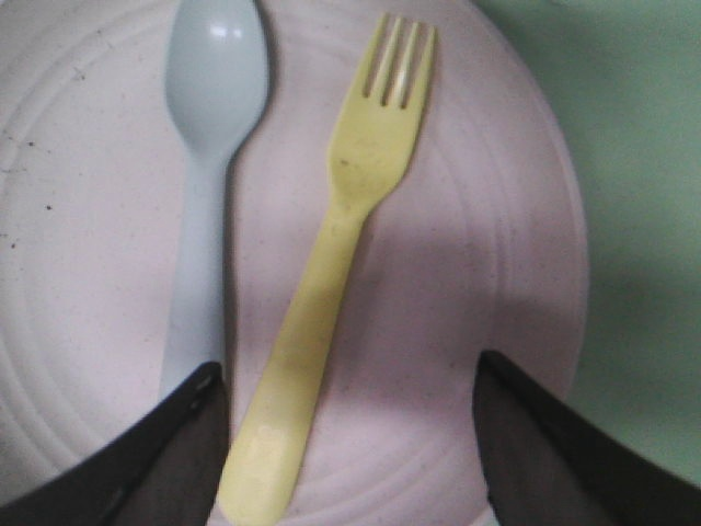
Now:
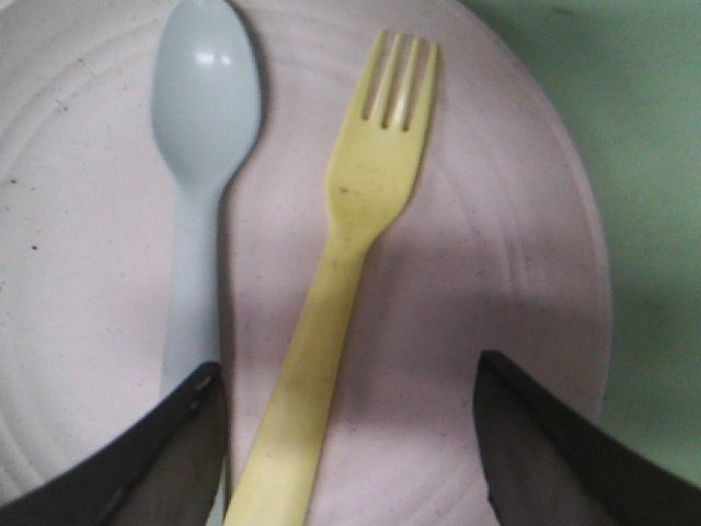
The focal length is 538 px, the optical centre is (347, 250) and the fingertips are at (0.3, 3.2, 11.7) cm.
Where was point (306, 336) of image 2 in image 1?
[302, 305]
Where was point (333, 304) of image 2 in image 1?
[331, 268]
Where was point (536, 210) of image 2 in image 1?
[522, 188]
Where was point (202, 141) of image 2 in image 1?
[212, 110]
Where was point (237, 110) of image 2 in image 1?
[246, 80]
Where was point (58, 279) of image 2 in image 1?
[71, 238]
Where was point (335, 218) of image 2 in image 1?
[336, 188]
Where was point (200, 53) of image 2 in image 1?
[214, 26]
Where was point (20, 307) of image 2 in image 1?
[33, 264]
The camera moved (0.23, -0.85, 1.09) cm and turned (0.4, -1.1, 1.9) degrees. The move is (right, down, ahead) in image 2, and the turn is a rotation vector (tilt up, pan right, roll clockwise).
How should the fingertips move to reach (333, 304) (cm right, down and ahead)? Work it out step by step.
Same point in image 1: (331, 268)
Lens distortion: small
Corrected for the turn = (331, 268) rotated by (-0.4, 1.1, -1.9) degrees = (342, 272)
Disparity in y = 272 − 304 = -32 px
Pixels from centre = 272 − 250 = 22 px
Depth = (focal length × move down − pixels from centre × move ahead) / disparity = (538 × (-0.85) − 22 × 1.09) / (-32) = (-457.3 − 23.98) / (-32) = -481.28 / (-32) = 15.0 cm
Right of the camera = (x − centre x) × depth / focal length = (333 − 347) × 15.0 / 538 = -0.4 cm
Down from the camera = (y − centre y) × depth / focal length = (304 − 250) × 15.0 / 538 = 1.5 cm
Offset = (right, down, depth) − fingertips = (-0.4, 1.5, 15.0) − (0.3, 3.2, 11.7) = (-0.7, -1.7, 3.3) cm
Between the fingers? no
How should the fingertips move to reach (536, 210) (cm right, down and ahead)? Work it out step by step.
Same point in image 1: (522, 188)
Lens distortion: small
Corrected for the turn = (522, 188) rotated by (-0.4, 1.1, -1.9) degrees = (531, 185)
Disparity in y = 185 − 210 = -25 px
Pixels from centre = 185 − 250 = -65 px
Depth = (focal length × move down − pixels from centre × move ahead) / disparity = (538 × (-0.85) − (-65) × 1.09) / (-25) = (-457.3 − (-70.85)) / (-25) = -386.45 / (-25) = 15.5 cm
Right of the camera = (x − centre x) × depth / focal length = (536 − 347) × 15.5 / 538 = 5.4 cm
Down from the camera = (y − centre y) × depth / focal length = (210 − 250) × 15.5 / 538 = -1.2 cm
Offset = (right, down, depth) − fingertips = (5.4, -1.2, 15.5) − (0.3, 3.2, 11.7) = (5.1, -4.4, 3.8) cm
Between the fingers? no
